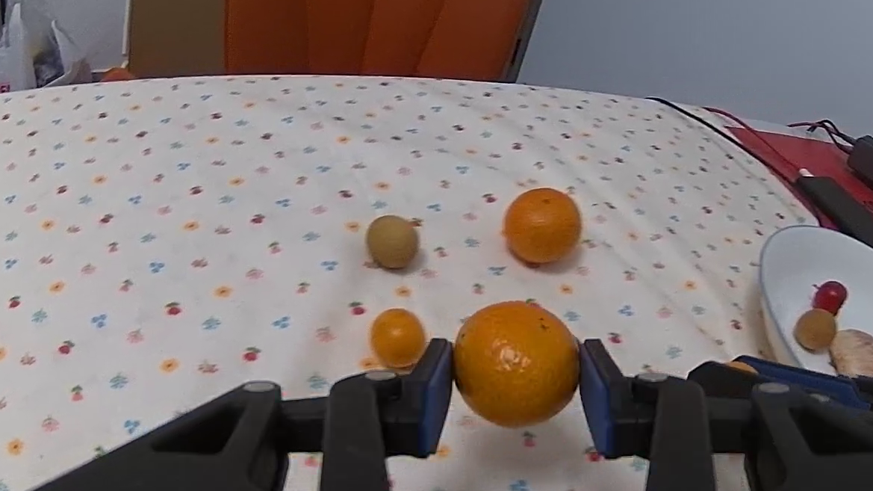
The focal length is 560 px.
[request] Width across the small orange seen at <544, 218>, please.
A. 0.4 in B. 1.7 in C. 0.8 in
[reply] B
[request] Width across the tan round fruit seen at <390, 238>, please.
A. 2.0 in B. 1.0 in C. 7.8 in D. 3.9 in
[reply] B
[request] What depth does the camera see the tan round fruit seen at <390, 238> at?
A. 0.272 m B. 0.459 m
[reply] A
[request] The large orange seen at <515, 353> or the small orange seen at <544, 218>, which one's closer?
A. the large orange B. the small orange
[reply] A
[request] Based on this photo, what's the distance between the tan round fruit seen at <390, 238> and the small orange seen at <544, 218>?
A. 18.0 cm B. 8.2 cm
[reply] B
